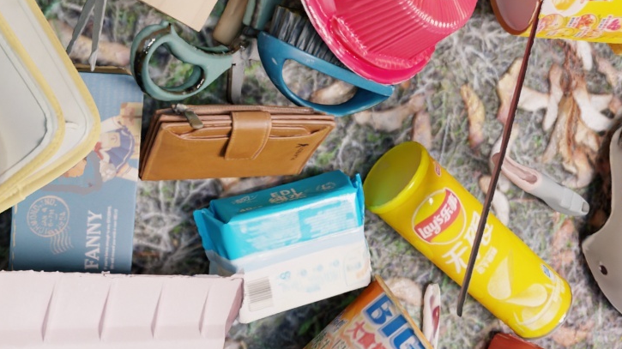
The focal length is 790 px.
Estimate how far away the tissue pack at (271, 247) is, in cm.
63.6
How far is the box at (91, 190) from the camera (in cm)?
57.5
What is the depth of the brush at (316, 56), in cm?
62.4
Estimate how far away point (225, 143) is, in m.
0.57
